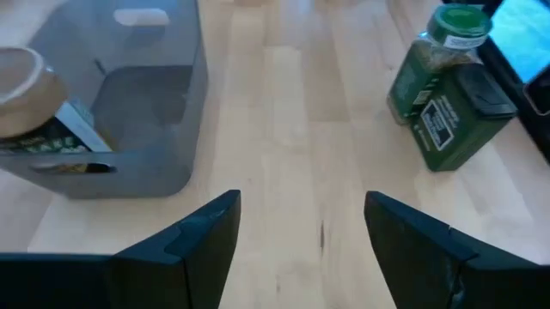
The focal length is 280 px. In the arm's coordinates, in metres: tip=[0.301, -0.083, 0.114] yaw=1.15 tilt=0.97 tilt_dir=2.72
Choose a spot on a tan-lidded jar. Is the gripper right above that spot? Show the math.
Tan-lidded jar: pixel (25, 94)
Going straight down, the gripper lands at: (290, 279)
Error right in the image: about -0.161 m
Error up in the image: about 0.078 m
Image right, in the arm's axes = (cos(yaw), sin(yaw)) = (cos(1.15), sin(1.15)) = (0.408, 0.913)
Image up, in the arm's axes = (-sin(yaw), cos(yaw)) = (-0.913, 0.408)
Move = error right * image right + error up * image up = -0.161 * (0.408, 0.913) + 0.078 * (-0.913, 0.408) = (-0.137, -0.115) m
Target = tip + move = (0.301, -0.083) + (-0.137, -0.115) = (0.164, -0.198) m
Length of the move = sqrt((-0.137)^2 + (-0.115)^2) = 0.179 m
Lined up (within 0.02 m)? 0.179 >= 0.02, so no
